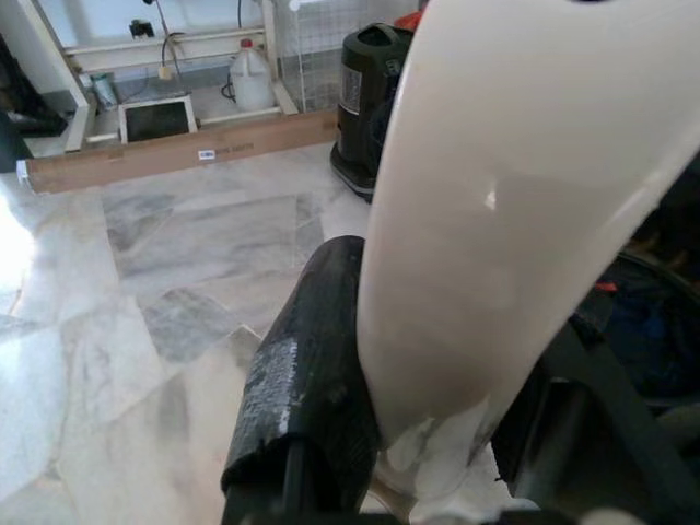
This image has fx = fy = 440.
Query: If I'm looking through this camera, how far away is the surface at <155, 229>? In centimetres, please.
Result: 118.0 centimetres.
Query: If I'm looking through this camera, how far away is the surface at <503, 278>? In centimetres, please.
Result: 8.5 centimetres.
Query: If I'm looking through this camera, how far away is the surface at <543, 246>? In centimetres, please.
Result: 8.0 centimetres.
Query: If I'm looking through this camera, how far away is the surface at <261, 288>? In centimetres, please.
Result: 102.7 centimetres.
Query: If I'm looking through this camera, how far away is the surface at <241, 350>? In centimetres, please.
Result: 91.2 centimetres.
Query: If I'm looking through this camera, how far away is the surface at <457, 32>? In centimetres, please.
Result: 7.2 centimetres.
